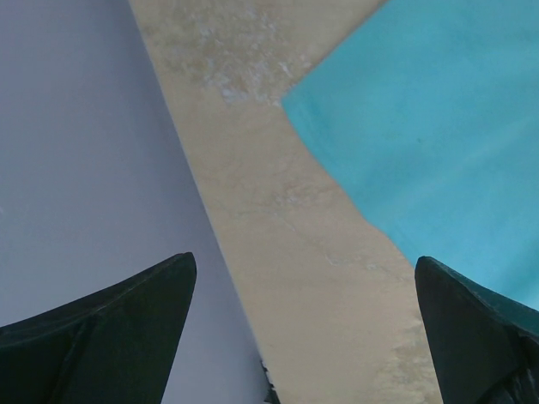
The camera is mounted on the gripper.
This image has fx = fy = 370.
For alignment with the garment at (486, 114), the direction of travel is right.
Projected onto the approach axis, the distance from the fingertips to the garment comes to 12cm.
